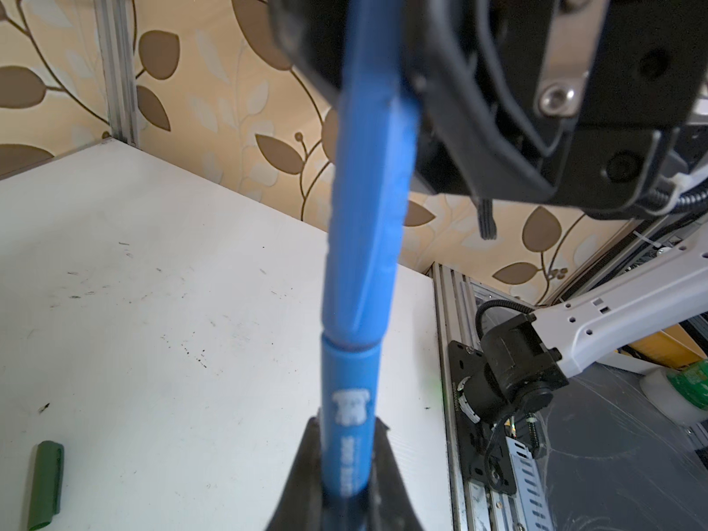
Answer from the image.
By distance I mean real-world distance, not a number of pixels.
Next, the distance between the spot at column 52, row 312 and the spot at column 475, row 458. 20.5in
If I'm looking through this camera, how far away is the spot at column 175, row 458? 10.7in
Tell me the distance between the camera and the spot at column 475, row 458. 14.8in
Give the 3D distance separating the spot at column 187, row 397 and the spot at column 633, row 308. 18.5in
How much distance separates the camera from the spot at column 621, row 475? 17.8in
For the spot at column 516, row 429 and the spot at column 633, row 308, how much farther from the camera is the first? 5.2in
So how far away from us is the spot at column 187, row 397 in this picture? 12.2in
